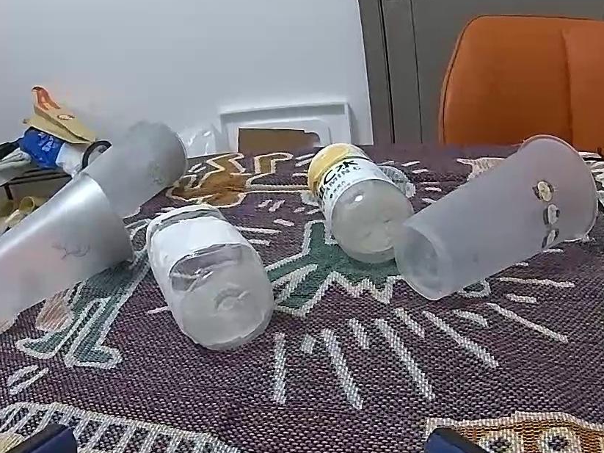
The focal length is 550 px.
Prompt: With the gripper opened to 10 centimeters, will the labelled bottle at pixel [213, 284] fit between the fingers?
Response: Yes

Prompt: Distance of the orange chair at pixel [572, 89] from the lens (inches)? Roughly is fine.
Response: Around 29 inches

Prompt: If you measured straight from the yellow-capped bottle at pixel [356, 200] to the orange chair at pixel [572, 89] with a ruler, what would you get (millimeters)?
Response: Around 644 millimeters

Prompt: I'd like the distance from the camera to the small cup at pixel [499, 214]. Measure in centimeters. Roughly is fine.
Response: Around 33 centimeters

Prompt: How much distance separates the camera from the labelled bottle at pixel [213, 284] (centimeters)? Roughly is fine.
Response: Around 32 centimeters

